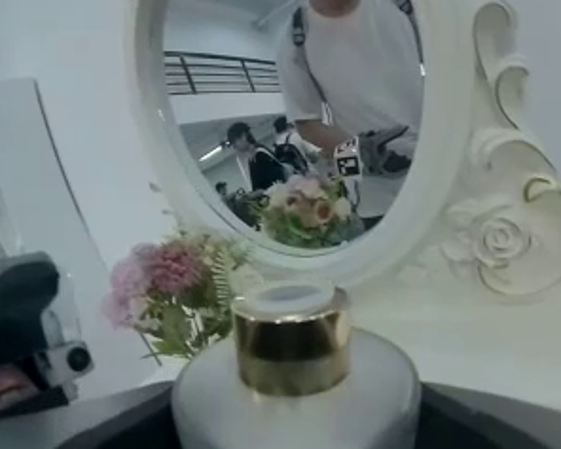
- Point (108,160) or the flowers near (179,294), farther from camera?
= point (108,160)
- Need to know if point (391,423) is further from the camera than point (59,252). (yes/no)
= no
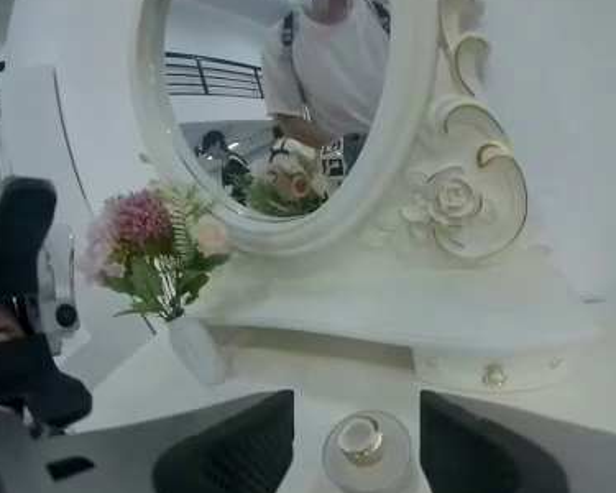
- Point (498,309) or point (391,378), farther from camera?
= point (391,378)
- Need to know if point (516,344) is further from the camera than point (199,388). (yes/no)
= no
